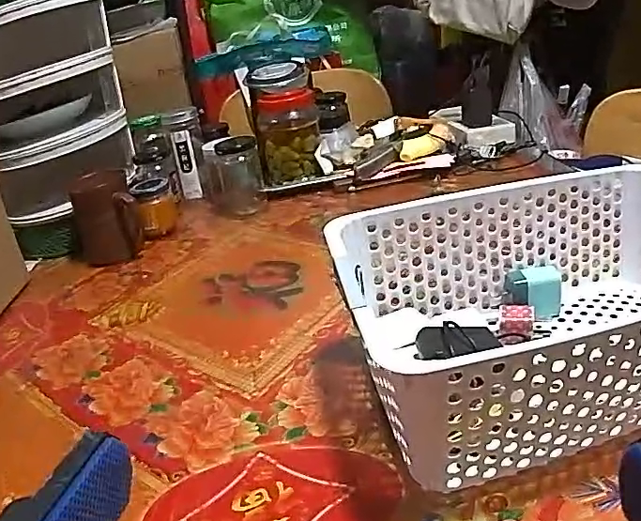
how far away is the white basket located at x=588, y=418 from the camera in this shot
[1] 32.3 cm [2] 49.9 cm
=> [1] 32.3 cm
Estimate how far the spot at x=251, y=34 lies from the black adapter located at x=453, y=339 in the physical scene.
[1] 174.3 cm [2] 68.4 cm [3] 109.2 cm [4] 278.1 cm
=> [3] 109.2 cm
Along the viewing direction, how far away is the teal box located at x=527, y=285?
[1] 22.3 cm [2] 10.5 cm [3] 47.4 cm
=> [3] 47.4 cm
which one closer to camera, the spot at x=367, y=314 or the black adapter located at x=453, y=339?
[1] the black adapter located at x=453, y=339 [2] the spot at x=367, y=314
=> [2] the spot at x=367, y=314
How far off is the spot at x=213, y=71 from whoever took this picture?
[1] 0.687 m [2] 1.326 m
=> [2] 1.326 m
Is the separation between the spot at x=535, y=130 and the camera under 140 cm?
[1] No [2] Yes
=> [2] Yes
